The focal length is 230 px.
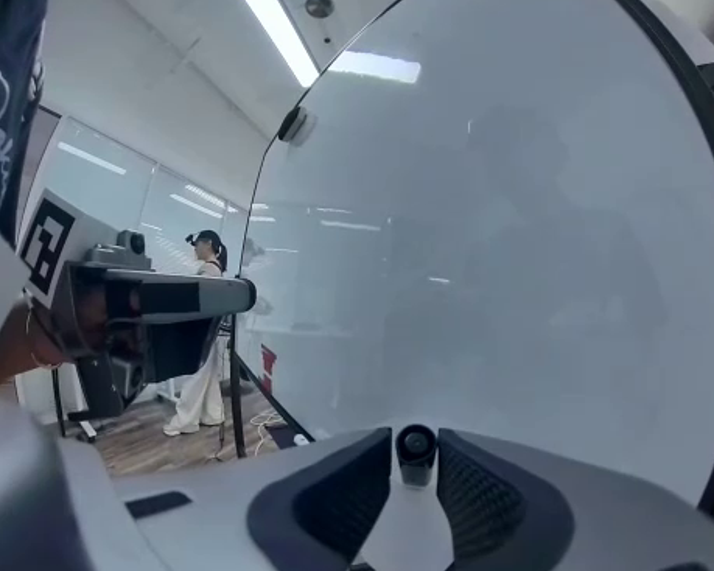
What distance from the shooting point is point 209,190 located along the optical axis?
276.1cm

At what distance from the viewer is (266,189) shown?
803mm

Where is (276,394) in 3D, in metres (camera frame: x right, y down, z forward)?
(-0.179, 0.223, 0.468)

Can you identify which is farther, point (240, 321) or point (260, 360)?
point (240, 321)

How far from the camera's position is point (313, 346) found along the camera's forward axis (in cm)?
34.6

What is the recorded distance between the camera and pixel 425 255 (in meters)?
0.189

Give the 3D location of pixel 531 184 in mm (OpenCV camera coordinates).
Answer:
(108, -70, 121)

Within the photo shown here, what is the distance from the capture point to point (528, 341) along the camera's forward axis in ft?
0.366

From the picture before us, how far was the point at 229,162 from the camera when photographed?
2.865 m

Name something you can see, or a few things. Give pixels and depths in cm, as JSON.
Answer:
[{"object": "black-tipped marker", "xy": [414, 453], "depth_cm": 8.7}]

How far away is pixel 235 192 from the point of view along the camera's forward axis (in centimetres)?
308.1

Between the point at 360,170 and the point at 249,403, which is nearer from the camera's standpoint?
the point at 360,170

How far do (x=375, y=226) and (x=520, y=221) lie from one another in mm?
153

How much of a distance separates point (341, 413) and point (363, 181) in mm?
288

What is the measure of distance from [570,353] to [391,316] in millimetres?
151

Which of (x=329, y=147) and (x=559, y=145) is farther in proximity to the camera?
(x=329, y=147)

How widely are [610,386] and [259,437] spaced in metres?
2.308

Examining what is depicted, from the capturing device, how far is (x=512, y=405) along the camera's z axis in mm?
113
